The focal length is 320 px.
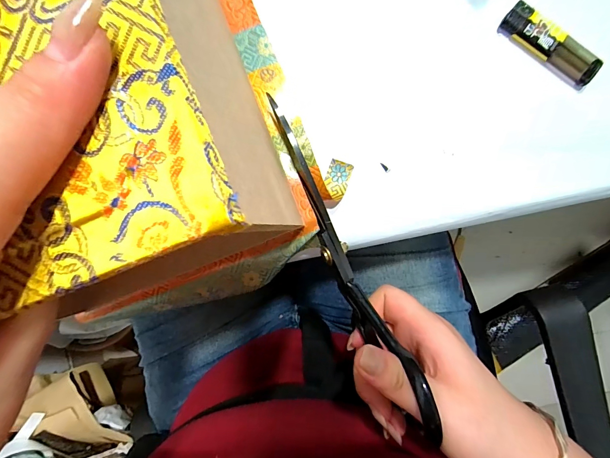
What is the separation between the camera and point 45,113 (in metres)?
0.070

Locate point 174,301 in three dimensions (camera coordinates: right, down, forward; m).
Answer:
(-0.102, 0.057, 0.249)

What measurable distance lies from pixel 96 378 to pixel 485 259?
3.478 ft

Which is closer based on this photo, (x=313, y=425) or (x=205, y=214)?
(x=205, y=214)

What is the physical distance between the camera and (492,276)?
97.2 cm

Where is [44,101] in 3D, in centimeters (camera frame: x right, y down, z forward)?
(-5.7, -2.8, 7.0)

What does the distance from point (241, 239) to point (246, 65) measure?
0.126m

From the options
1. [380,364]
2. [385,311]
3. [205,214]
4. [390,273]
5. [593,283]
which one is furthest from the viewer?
[593,283]

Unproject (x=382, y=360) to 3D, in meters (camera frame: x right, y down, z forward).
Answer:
(0.043, 0.073, 0.175)

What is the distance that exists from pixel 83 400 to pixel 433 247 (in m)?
0.653

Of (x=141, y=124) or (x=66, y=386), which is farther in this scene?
(x=66, y=386)

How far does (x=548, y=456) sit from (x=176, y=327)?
1.213 ft

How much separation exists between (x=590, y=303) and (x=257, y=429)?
3.698ft

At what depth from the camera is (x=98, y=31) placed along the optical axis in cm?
7.4

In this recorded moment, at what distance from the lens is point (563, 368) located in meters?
0.373

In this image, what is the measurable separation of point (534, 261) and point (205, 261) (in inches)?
41.99

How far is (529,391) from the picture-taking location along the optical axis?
0.840 meters

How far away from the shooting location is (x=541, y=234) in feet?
3.099

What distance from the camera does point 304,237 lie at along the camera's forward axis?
0.724 feet

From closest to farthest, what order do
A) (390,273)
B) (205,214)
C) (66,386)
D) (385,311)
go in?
(205,214) → (385,311) → (390,273) → (66,386)

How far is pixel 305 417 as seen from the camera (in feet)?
0.844

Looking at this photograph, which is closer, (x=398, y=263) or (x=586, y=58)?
(x=586, y=58)

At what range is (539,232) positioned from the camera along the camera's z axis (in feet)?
3.097
